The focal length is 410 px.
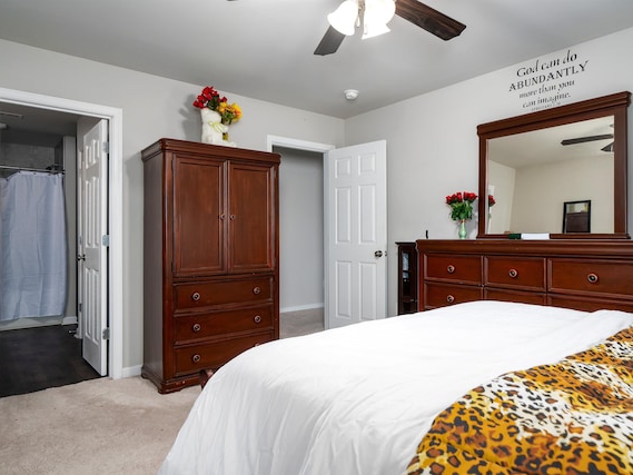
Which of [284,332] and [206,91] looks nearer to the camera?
[206,91]

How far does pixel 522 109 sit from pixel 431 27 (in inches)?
62.9

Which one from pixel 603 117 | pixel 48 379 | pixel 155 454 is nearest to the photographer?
pixel 155 454

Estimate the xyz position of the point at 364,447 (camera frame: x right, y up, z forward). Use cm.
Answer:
(9, -38, 74)

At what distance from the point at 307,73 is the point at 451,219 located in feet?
5.92

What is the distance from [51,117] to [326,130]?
290 centimetres

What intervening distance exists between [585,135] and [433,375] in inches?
107

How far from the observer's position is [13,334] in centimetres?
501

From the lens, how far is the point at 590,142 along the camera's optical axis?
9.25 feet

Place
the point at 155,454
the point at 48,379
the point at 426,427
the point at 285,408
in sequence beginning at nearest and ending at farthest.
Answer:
the point at 426,427, the point at 285,408, the point at 155,454, the point at 48,379

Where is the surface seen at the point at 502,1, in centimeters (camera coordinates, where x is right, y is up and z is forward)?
(108, 137, 235)

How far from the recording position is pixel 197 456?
1227mm

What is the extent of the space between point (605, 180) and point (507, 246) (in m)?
0.81

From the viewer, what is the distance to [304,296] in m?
6.19

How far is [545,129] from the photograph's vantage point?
3056mm

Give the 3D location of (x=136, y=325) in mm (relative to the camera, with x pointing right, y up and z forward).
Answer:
(-1484, -725, 3454)

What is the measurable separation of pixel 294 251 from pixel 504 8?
424 centimetres

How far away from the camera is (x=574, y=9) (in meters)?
2.42

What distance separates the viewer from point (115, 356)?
3341 millimetres

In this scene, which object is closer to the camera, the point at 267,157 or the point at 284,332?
the point at 267,157

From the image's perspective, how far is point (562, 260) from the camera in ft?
8.22

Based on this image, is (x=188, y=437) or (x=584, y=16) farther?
(x=584, y=16)

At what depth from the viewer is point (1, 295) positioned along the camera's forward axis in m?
5.09
